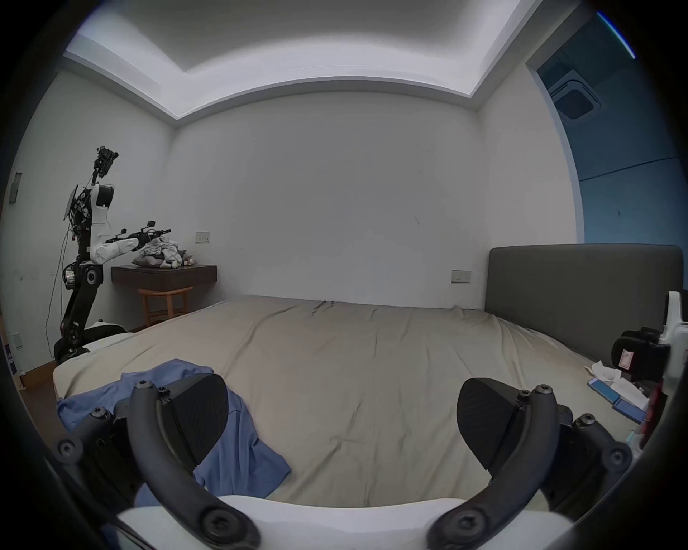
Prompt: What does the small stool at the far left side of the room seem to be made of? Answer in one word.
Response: Wood

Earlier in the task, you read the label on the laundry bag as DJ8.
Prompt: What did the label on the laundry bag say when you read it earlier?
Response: DJ8

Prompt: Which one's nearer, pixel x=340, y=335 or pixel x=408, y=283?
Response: Pixel x=340, y=335 is the nearer one.

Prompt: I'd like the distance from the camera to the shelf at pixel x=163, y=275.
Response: Looks like 3.2 ft.

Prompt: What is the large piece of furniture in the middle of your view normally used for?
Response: Sleeping on

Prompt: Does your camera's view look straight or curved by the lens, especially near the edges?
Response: Curved, with dark rounded corners

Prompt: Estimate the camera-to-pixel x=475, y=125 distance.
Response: The depth is 4.2 ft.

